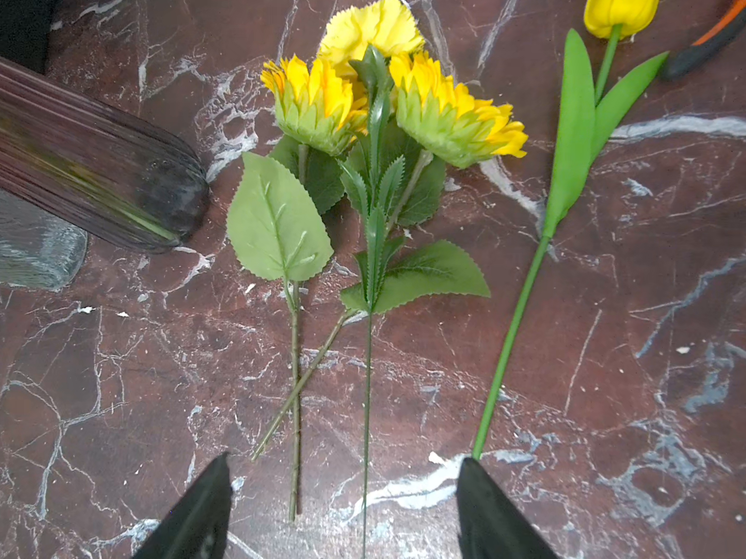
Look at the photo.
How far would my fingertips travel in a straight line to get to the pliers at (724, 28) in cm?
approximately 29.4 cm
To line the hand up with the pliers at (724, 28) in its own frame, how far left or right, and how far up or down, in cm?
right 21.1 cm, up 11.1 cm
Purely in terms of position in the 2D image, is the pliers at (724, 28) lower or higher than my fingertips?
higher
